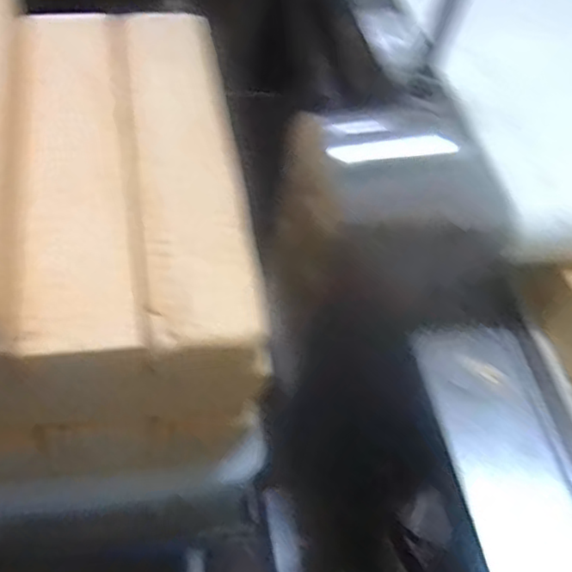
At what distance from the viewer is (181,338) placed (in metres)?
0.41

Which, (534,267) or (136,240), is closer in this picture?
(136,240)

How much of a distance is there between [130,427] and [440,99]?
348 millimetres

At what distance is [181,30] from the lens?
1.949 feet

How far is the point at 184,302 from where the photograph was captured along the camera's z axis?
0.42 meters

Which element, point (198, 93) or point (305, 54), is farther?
point (305, 54)

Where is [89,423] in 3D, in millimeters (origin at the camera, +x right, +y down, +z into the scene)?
(-142, 99, 475)

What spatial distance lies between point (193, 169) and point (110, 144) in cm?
6.5

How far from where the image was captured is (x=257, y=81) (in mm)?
923

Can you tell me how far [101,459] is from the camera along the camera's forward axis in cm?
52.4

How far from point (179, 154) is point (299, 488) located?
2.328 feet

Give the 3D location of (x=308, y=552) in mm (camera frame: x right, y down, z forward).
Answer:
(33, 418, 1076)

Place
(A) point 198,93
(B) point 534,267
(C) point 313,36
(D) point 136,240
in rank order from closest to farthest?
(D) point 136,240 < (B) point 534,267 < (A) point 198,93 < (C) point 313,36

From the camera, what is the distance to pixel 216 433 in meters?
0.51

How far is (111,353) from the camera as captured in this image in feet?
1.30

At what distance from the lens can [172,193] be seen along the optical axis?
1.572ft

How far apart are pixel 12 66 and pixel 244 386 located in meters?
0.28

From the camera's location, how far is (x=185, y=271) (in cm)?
43.5

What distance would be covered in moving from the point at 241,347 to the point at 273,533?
0.78 m

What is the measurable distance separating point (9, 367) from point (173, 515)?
0.30 m

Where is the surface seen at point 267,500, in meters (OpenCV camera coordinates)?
(-0.031, 0.348, 1.107)

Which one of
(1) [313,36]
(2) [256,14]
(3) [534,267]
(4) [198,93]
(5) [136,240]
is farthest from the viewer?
(2) [256,14]

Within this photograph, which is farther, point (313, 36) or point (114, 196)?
point (313, 36)
